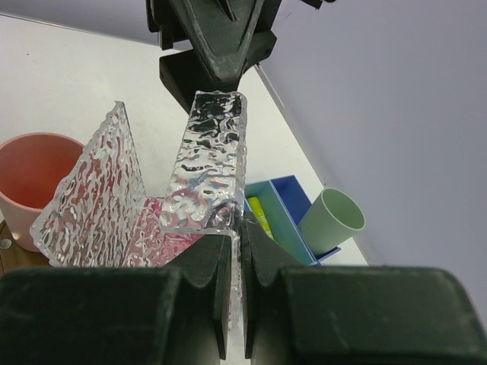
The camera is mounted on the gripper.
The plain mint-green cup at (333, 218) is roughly 10.7 cm across.
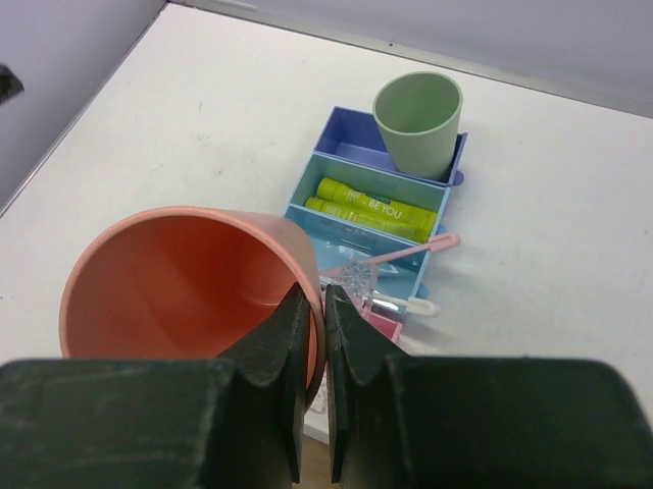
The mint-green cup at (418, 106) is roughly 8.5 cm across.
